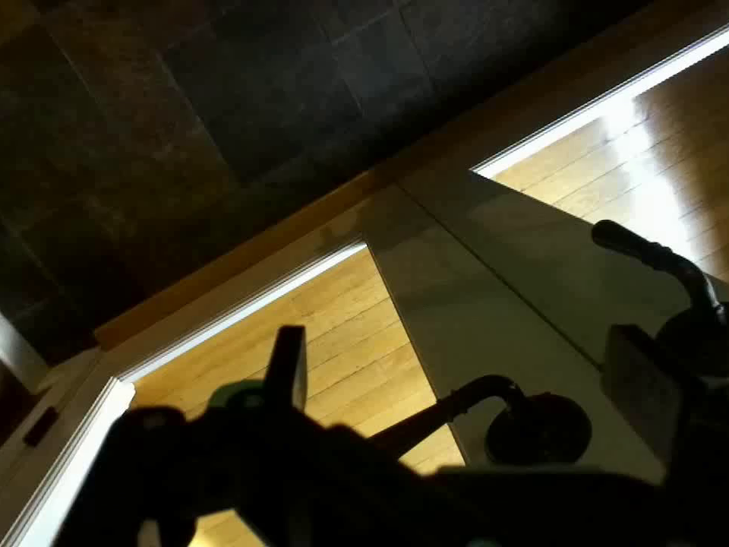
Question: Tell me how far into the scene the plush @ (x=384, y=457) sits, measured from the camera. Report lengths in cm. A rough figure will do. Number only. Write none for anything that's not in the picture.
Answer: none

